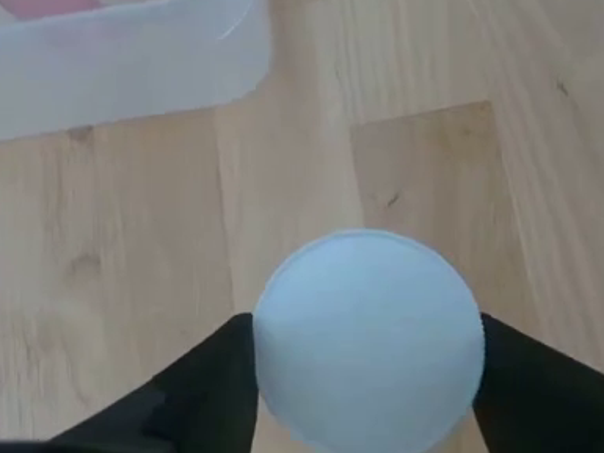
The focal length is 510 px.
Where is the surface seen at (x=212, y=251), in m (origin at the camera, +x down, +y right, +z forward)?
(0.009, -0.030, 0.173)

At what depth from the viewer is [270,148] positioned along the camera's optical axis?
6.95 inches

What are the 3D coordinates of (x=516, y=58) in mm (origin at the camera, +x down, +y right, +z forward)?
(-55, 71, 167)

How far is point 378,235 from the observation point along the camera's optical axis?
98 mm

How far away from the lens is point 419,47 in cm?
17.4

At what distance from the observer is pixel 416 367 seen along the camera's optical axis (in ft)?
0.301

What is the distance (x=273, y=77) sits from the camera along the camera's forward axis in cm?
18.2

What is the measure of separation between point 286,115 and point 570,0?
101 millimetres

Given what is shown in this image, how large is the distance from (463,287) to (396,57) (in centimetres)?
10.7

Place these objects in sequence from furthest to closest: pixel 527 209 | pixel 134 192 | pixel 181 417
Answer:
1. pixel 134 192
2. pixel 527 209
3. pixel 181 417

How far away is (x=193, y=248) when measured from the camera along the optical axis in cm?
17.4

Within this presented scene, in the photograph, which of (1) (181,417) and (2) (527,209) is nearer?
(1) (181,417)

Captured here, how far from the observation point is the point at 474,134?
0.539 ft

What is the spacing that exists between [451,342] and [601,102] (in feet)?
0.371

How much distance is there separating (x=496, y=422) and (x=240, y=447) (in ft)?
0.148

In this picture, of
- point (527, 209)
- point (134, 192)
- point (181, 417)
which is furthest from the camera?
point (134, 192)

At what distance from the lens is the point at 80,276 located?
0.592ft

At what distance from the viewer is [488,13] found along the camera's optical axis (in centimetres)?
17.2

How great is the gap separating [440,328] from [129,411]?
55 millimetres

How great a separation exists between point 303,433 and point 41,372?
0.123 m

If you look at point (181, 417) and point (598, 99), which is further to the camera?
point (598, 99)

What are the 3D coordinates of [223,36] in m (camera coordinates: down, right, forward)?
(-0.053, -0.022, 0.145)
